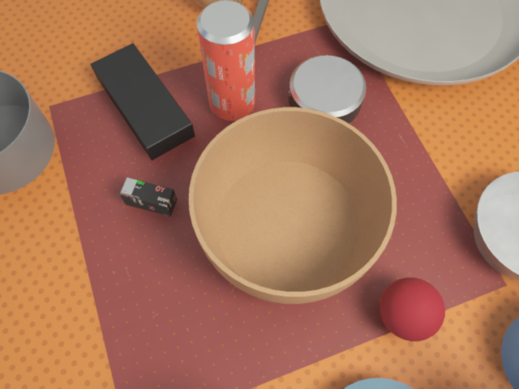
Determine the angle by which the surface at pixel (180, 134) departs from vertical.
1 degree.
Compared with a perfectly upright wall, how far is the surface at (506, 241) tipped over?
90 degrees.
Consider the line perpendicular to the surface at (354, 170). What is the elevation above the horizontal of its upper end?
15 degrees.
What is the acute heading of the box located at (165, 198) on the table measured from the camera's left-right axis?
15 degrees.
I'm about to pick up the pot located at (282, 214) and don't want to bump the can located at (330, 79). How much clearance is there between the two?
3.4cm.
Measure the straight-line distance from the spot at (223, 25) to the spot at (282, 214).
19.3cm.
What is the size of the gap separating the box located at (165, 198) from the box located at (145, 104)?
3.7cm.
